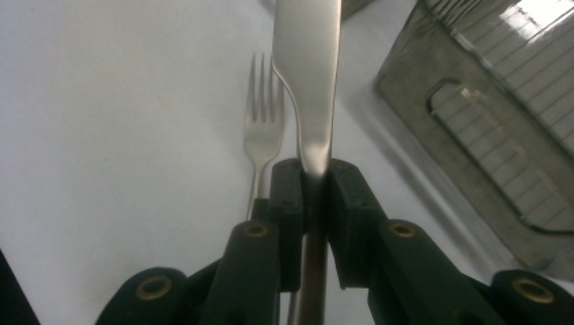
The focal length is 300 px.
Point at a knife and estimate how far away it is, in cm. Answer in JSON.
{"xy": [307, 19], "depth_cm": 8.0}
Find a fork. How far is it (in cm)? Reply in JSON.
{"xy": [264, 114], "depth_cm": 19.0}
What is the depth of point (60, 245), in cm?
17.5
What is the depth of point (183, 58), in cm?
19.8
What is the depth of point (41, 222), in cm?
17.7
